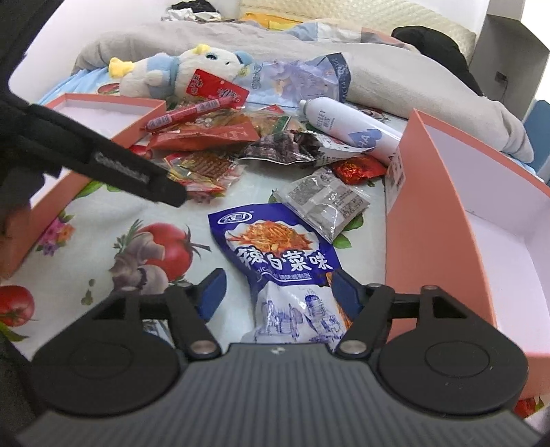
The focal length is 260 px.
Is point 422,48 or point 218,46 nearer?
point 218,46

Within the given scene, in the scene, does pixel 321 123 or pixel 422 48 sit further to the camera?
pixel 422 48

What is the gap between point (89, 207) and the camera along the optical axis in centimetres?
22.2

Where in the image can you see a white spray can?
[347, 125]

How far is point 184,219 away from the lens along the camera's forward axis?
23.9 cm

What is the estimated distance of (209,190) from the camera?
26.9 cm

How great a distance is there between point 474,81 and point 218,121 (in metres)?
1.204

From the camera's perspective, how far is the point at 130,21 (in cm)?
102.8

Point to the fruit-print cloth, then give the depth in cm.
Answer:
(103, 220), 21.5 cm

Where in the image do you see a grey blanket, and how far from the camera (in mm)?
(395, 68), 609 mm

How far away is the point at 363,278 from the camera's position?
0.224 m

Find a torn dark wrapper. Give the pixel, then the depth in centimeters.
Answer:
(285,148), 30.7 centimeters

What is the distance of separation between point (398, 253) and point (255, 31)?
792mm

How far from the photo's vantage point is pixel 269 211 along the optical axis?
25.1 cm

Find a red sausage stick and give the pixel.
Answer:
[189, 111]

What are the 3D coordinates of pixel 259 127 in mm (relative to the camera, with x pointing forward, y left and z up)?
(353, 29, 124)

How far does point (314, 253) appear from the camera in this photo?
0.724 ft

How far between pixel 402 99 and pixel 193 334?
2.101 feet

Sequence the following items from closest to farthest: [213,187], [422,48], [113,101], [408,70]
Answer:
[213,187] → [113,101] → [408,70] → [422,48]

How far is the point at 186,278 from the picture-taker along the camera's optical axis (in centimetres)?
19.5

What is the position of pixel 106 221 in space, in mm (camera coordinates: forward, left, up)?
(215, 174, -8)

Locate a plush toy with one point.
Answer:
(178, 72)

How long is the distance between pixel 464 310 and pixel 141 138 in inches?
15.76
